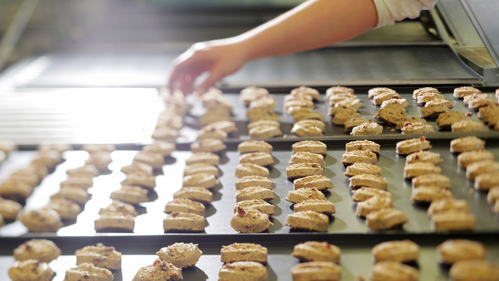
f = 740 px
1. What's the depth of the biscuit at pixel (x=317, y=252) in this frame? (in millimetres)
963 millimeters
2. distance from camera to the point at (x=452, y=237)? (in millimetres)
855 millimeters
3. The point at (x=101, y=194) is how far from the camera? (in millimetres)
1298 millimeters
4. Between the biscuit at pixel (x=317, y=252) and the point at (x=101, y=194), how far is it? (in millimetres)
487 millimeters
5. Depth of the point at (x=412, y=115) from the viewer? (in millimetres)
1011 millimeters
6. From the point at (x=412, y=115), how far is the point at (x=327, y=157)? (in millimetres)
172 millimeters
